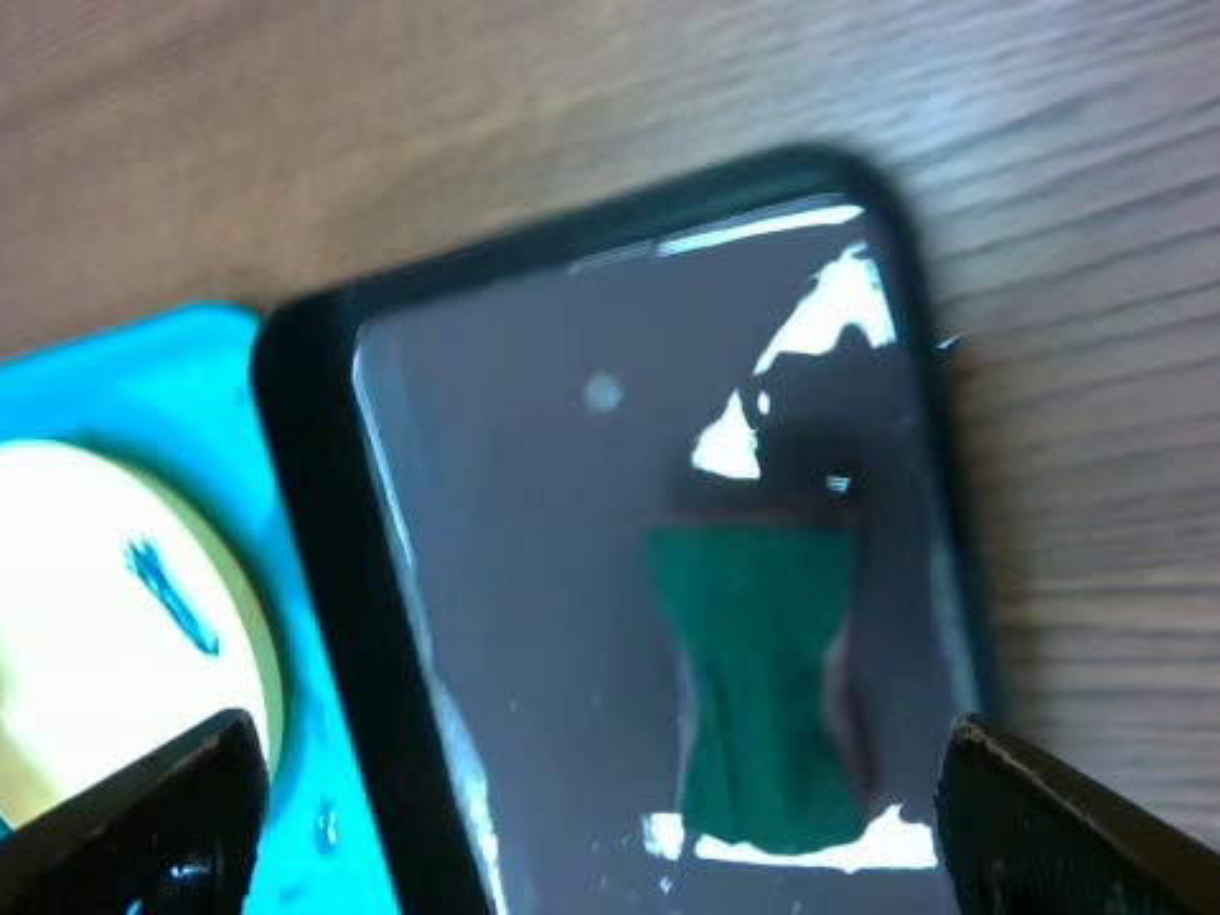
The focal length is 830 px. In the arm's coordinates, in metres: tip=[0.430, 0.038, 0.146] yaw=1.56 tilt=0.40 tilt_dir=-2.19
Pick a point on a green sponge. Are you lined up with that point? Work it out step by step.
Green sponge: at (753, 580)
Going straight down, the gripper lands at: (772, 478)
Offset right in the image ≈ -0.001 m
Offset up in the image ≈ -0.023 m
Image right, in the arm's axes = (cos(yaw), sin(yaw)) = (cos(1.56), sin(1.56)) = (0.011, 1.000)
Image up, in the arm's axes = (-sin(yaw), cos(yaw)) = (-1.000, 0.011)
Move = offset right × image right + offset up × image up = -0.001 × (0.011, 1.000) + (-0.023) × (-1.000, 0.011) = (0.023, -0.001) m
Goal = tip + move = (0.430, 0.038) + (0.023, -0.001) = (0.453, 0.037) m
Distance to move = √(0.023² + (-0.001)²) = 0.023 m
Lined up (within 0.02 m)? 0.023 ≥ 0.02, so no
